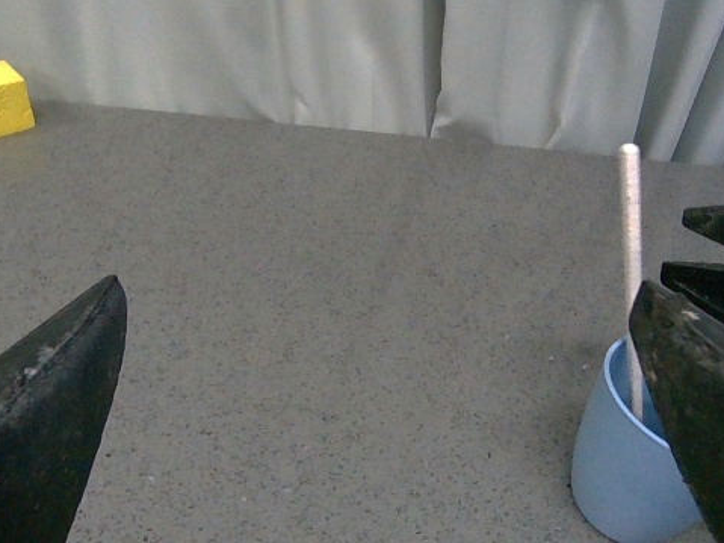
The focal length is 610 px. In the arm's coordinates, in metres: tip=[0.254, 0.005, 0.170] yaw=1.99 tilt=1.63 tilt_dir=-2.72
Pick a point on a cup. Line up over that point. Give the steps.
Cup: pixel (620, 483)
Where the gripper would land: below the picture
Offset right in the picture: about 0.147 m
Offset up in the picture: about 0.118 m
Picture right, in the arm's axes = (cos(yaw), sin(yaw)) = (cos(1.99), sin(1.99)) = (-0.407, 0.913)
Picture up, in the arm's axes = (-sin(yaw), cos(yaw)) = (-0.913, -0.407)
Move = offset right * picture right + offset up * picture up = 0.147 * (-0.407, 0.913) + 0.118 * (-0.913, -0.407) = (-0.168, 0.086) m
New position = tip + move = (0.254, 0.005) + (-0.168, 0.086) = (0.086, 0.091) m
Length of the move = sqrt((-0.168)^2 + 0.086^2) = 0.189 m
Already lined up (within 0.02 m)? 0.189 >= 0.02, so no
